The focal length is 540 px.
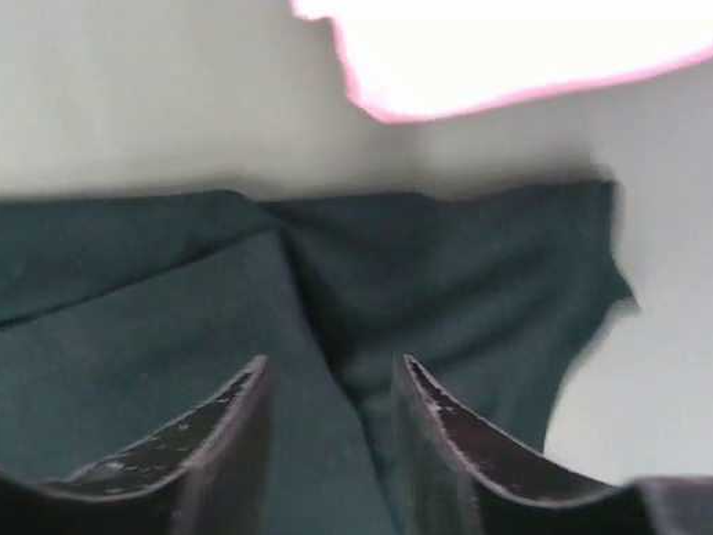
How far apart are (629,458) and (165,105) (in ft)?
0.693

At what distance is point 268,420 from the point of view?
13.6cm

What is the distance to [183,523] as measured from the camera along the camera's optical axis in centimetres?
6.2

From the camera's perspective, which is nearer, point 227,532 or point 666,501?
point 666,501

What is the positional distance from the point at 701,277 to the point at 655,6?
87mm

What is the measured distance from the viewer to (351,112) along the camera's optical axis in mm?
178

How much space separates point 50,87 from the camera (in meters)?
0.186

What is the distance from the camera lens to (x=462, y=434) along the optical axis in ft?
0.294

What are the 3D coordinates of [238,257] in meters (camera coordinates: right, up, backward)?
(-0.040, 0.003, -0.183)

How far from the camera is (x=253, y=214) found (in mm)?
178

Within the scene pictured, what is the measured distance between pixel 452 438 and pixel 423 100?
0.367 ft

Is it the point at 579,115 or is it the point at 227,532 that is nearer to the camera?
the point at 227,532

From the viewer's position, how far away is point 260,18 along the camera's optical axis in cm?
17.3

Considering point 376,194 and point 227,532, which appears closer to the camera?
point 227,532

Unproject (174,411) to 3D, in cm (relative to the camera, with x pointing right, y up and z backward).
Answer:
(-7.1, -5.6, -20.7)

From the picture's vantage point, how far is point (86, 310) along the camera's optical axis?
20.0cm

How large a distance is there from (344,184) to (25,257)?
0.123 meters

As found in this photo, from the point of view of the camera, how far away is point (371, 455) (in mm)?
201

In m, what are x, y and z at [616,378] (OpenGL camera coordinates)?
(0.093, -0.040, -0.193)

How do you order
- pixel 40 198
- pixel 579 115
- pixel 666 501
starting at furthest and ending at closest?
pixel 40 198
pixel 579 115
pixel 666 501

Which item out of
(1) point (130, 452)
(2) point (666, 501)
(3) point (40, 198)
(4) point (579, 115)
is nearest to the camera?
(2) point (666, 501)

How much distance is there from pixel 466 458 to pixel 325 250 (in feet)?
0.344

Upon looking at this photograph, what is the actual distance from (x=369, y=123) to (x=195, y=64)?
61 millimetres
